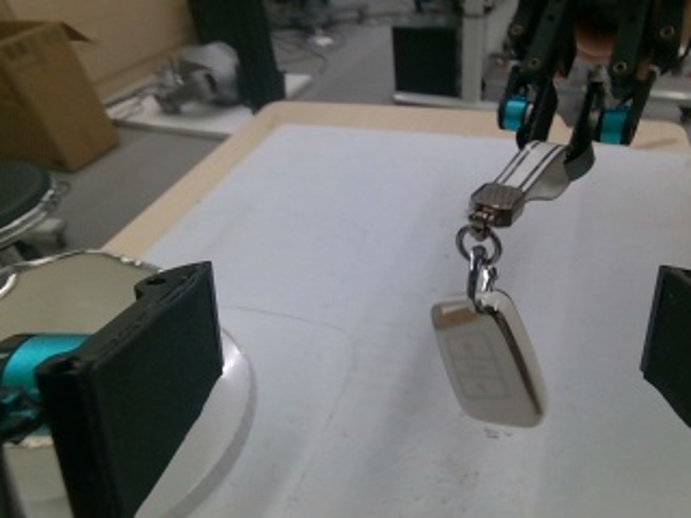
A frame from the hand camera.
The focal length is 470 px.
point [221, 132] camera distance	2.14 metres
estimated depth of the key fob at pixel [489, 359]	0.18 metres
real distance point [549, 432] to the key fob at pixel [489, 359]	0.13 metres
